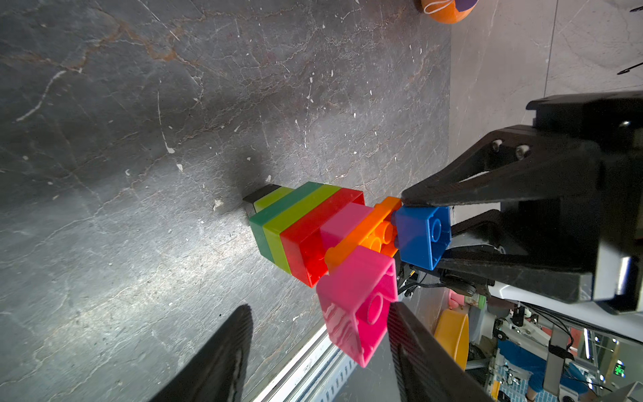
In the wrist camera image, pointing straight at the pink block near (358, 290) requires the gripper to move up.
